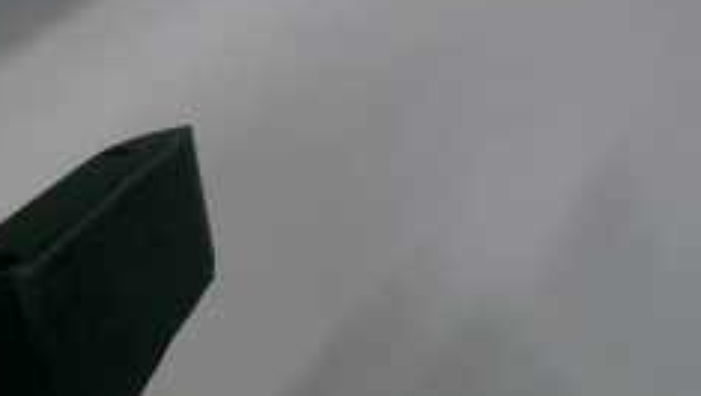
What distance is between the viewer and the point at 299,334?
140mm

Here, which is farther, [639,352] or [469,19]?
[469,19]

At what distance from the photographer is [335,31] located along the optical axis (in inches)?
7.14

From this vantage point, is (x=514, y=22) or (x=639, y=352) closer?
(x=639, y=352)

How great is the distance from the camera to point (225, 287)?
148 mm

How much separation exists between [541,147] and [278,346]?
0.251 ft

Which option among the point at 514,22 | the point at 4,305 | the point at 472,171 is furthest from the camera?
the point at 514,22

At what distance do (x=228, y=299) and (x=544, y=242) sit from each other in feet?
0.232

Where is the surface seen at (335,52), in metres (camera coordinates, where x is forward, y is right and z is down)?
(0.177, -0.003, -0.040)

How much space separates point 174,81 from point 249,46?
0.071ft

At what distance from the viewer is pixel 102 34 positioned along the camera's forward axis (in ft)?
0.629

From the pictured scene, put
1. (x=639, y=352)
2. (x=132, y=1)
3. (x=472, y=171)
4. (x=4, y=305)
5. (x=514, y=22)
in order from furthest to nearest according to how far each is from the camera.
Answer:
(x=132, y=1), (x=514, y=22), (x=472, y=171), (x=639, y=352), (x=4, y=305)

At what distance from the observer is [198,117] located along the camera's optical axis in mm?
172

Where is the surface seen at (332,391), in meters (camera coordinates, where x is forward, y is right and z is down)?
(0.134, -0.003, 0.039)

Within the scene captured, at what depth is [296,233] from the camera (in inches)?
6.00

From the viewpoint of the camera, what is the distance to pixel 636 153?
0.491 ft

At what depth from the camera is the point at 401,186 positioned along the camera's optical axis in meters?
0.154

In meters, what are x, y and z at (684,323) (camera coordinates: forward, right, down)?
(0.129, 0.071, 0.027)

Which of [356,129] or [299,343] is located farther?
[356,129]

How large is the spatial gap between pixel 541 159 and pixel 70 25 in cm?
13.7

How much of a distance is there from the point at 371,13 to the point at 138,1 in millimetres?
68

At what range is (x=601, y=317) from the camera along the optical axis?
13.2cm

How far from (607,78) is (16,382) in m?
0.143
